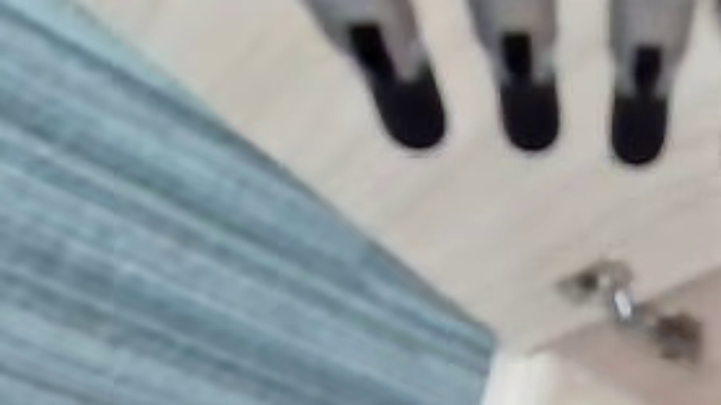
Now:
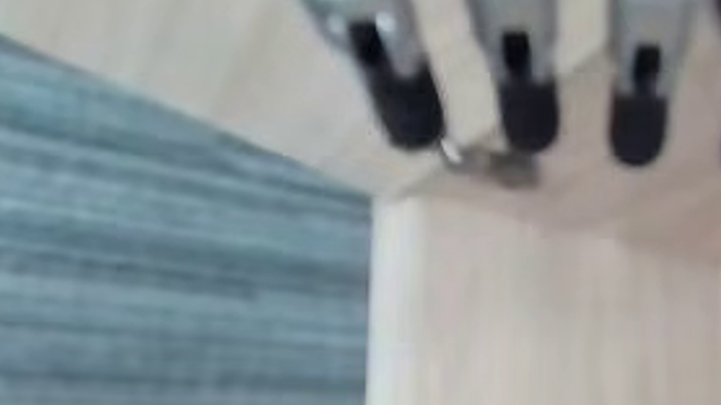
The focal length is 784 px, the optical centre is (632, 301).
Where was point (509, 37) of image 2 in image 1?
on the gripper
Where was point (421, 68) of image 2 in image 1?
on the gripper
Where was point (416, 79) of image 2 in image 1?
on the gripper
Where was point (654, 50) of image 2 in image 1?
on the gripper
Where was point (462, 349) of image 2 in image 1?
out of view
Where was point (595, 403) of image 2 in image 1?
out of view
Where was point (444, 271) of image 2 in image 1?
out of view
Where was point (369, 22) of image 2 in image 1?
on the gripper
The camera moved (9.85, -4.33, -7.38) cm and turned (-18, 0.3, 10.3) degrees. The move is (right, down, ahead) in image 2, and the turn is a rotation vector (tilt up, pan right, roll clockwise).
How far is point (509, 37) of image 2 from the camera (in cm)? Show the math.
In image 1: it moves with the camera, so can't triangulate
Depth by eye ≈ 13.1 cm
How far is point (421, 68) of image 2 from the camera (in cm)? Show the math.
In image 1: it moves with the camera, so can't triangulate
Depth by eye ≈ 13.7 cm
